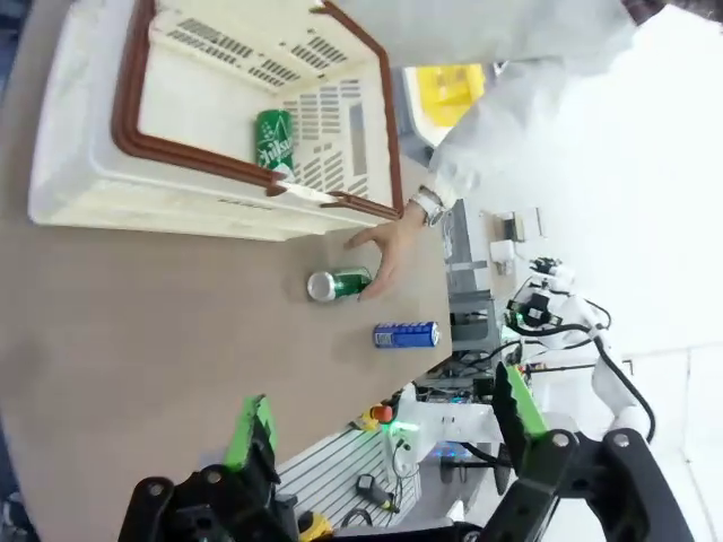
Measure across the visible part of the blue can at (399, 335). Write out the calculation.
True size ≈ 13.5 cm
Endpoints: (373, 336), (438, 334)
Size in pixels = √((438 − 373)² + (336 − 334)²) = 65 px
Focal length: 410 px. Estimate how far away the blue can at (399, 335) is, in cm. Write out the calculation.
Depth = focal length × true size / size in pixels = 410 × 13.5 / 65 = 85.2 cm
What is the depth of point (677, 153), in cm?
313.3
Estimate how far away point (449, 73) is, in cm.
119.6
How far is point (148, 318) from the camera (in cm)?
40.4
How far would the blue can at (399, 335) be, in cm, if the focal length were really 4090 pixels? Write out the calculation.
Depth = focal length × true size / size in pixels = 4090 × 13.5 / 65 = 849.5 cm
